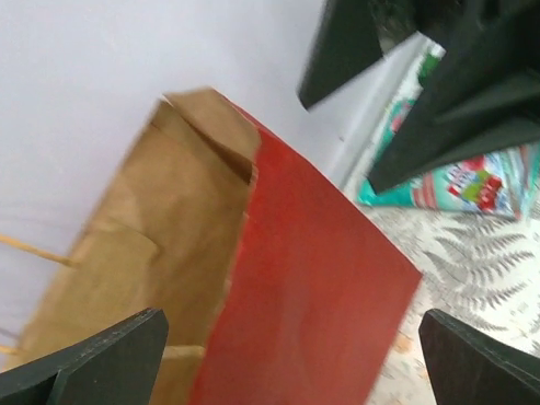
the brown paper @ (158, 242) L/R of the gripper = left
the brown paper @ (158, 242) depth along approach from the gripper tips (m) = 0.120
the green packet @ (495, 182) distance from fingertips (m) = 0.327
